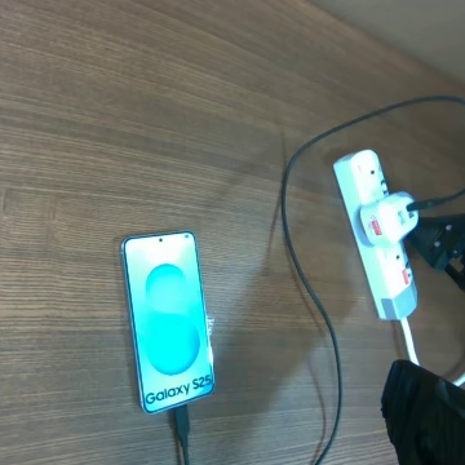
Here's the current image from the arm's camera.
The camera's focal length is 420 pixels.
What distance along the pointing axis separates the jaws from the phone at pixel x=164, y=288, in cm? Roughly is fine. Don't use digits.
twenty-three centimetres

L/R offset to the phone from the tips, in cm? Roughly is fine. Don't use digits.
two centimetres left

